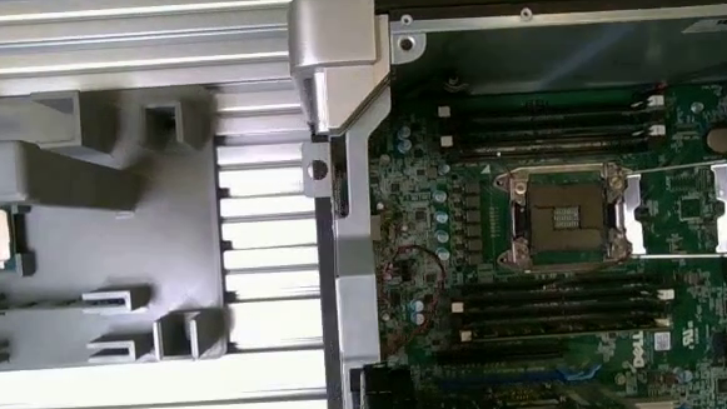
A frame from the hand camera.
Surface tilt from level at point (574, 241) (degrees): 7
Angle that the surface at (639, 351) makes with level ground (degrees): 1
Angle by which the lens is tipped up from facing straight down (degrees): 3
